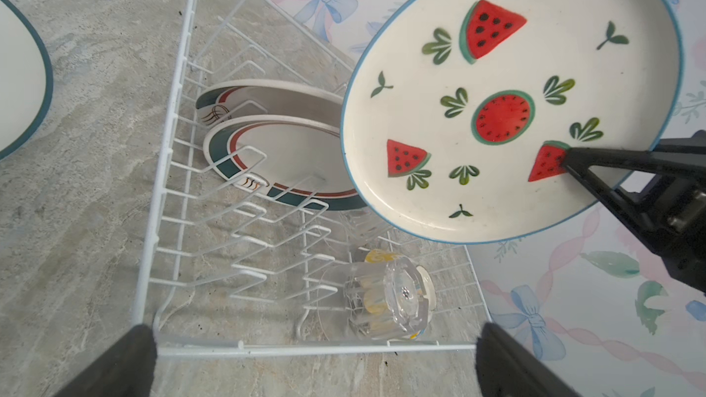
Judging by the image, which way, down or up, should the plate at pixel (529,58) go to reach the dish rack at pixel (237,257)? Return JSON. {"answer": "down"}
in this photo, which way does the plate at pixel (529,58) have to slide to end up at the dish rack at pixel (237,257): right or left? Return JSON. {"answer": "left"}
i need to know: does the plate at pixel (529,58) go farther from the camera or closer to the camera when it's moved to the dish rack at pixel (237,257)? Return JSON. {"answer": "farther"}
